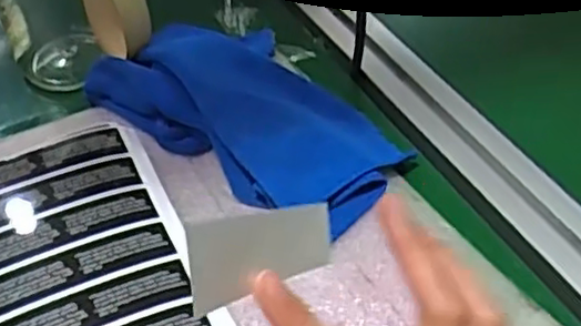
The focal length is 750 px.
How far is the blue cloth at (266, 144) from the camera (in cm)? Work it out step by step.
Edge pixels: (105, 56), (357, 220)
Actual span ≈ 18.5 cm
Apparent span = √((357 - 105)² + (220 - 56)²) = 301 px
Distance = focal length · actual span / apparent span = 750 · 18.5 / 301 = 46.1 cm
